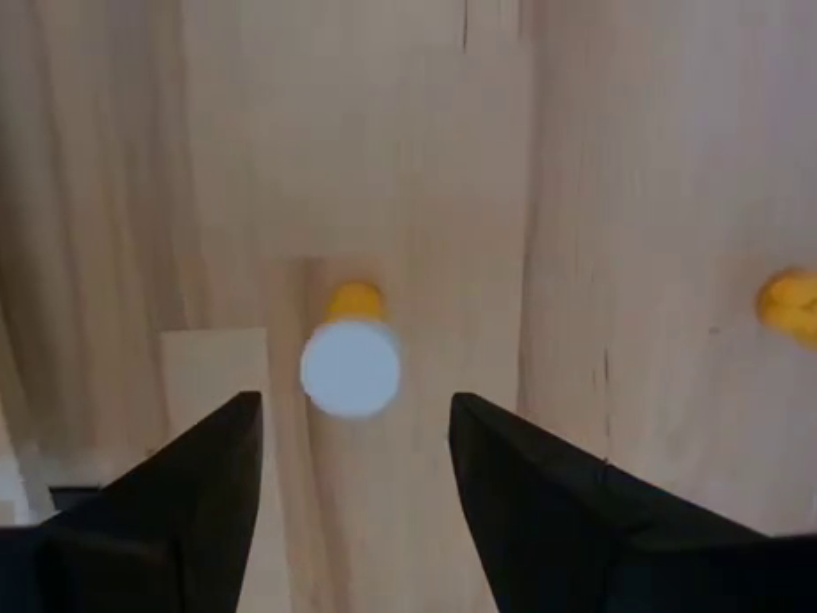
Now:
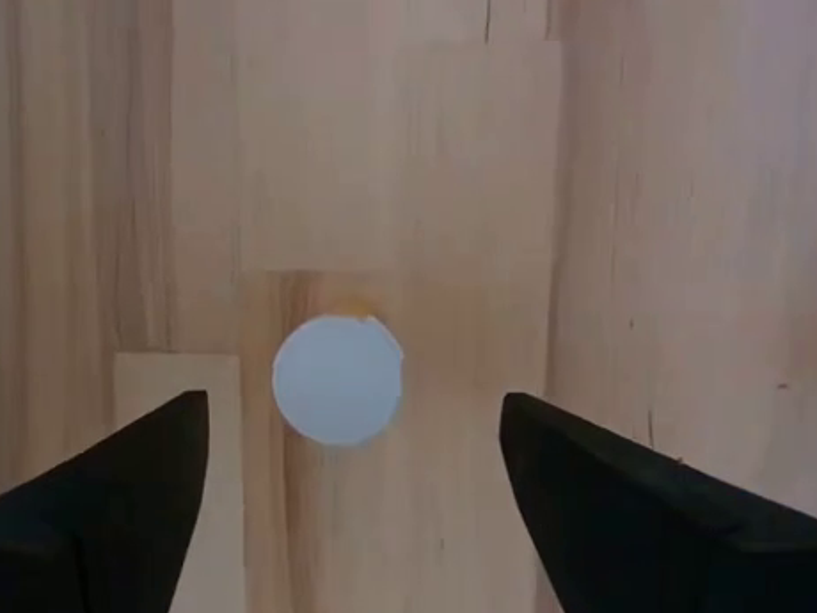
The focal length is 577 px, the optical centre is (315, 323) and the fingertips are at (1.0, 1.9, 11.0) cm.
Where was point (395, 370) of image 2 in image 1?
[393, 357]
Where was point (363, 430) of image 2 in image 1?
[373, 405]
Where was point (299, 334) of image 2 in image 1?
[318, 336]
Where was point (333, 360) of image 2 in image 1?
[347, 357]
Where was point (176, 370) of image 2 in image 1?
[213, 344]
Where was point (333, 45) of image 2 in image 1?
[327, 51]
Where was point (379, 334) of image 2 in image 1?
[382, 337]
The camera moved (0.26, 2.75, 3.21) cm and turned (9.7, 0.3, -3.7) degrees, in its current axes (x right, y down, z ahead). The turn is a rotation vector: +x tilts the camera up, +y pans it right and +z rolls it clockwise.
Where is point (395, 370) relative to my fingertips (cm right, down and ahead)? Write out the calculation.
Same point in image 1: (393, 357)
Lens distortion: small
Corrected for the turn = (393, 357) rotated by (-9.7, -0.3, 3.7) degrees = (386, 462)
Disparity in y = 462 - 370 = 92 px
Pixels from centre = 462 - 323 = 139 px
Depth = (focal length · move down - pixels from centre · move ahead) / disparity = (577 · 2.75 - 139 · 3.21) / 92 = (1586.75 - 446.19) / 92 = 1140.56 / 92 = 12.4 cm
Right of the camera = (x - centre x) · depth / focal length = (395 - 315) · 12.4 / 577 = 1.7 cm
Down from the camera = (y - centre y) · depth / focal length = (370 - 323) · 12.4 / 577 = 1.0 cm
Offset = (right, down, depth) - fingertips = (1.7, 1.0, 12.4) - (1.0, 1.9, 11.0) = (0.7, -0.9, 1.4) cm
Between the fingers? no
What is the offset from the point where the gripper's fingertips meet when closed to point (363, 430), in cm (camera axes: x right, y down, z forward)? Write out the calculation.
Same point in image 1: (373, 405)
Lens distortion: small
Corrected for the turn = (373, 405) rotated by (-9.7, -0.3, 3.7) degrees = (363, 512)
Disparity in y = 512 - 430 = 82 px
Pixels from centre = 512 - 323 = 189 px
Depth = (focal length · move down - pixels from centre · move ahead) / disparity = (577 · 2.75 - 189 · 3.21) / 82 = (1586.75 - 606.69) / 82 = 980.06 / 82 = 12.0 cm
Right of the camera = (x - centre x) · depth / focal length = (363 - 315) · 12.0 / 577 = 1.0 cm
Down from the camera = (y - centre y) · depth / focal length = (430 - 323) · 12.0 / 577 = 2.2 cm
Offset = (right, down, depth) - fingertips = (1.0, 2.2, 12.0) - (1.0, 1.9, 11.0) = (0.0, 0.3, 1.0) cm
Between the fingers? maybe
